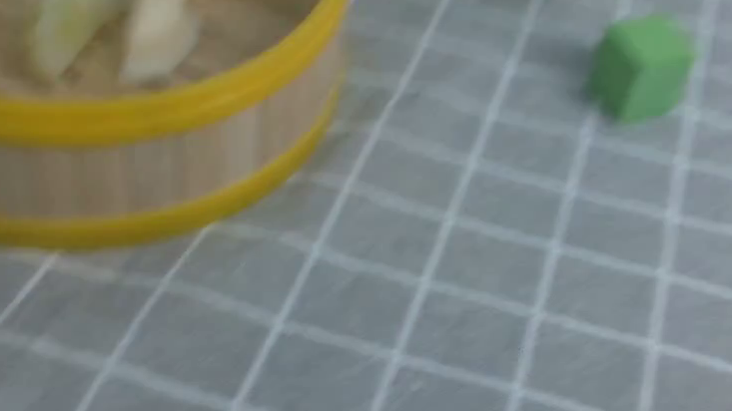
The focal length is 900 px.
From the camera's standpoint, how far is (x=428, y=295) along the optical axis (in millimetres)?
373

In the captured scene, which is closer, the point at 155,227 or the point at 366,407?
the point at 366,407

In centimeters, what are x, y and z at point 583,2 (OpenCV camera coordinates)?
(12.9, -12.0, 54.1)

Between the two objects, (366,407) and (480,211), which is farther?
(480,211)

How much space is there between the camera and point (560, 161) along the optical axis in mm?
440

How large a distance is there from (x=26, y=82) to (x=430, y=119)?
184 mm

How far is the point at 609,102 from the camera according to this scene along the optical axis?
467 millimetres

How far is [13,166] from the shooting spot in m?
0.34

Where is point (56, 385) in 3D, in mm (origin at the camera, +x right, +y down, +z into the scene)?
(-110, 65, 327)

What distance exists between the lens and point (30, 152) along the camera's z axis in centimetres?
33.8

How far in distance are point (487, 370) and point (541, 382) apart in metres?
0.02

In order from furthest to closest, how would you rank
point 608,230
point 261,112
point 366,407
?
point 608,230 > point 261,112 > point 366,407

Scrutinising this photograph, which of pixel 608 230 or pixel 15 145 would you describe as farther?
pixel 608 230

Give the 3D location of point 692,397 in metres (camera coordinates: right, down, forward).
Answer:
(0.128, 0.075, 0.345)

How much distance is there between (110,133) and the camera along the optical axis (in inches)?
13.29

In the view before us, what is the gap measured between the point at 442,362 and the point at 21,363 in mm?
155

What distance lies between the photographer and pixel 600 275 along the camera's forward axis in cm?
38.8

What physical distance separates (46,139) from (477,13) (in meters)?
0.27

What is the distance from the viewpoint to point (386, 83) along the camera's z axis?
0.47 metres

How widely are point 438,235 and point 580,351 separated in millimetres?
81

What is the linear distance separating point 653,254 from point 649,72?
98 millimetres

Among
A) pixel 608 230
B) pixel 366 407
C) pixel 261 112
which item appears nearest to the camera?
pixel 366 407

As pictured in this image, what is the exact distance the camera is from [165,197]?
370mm
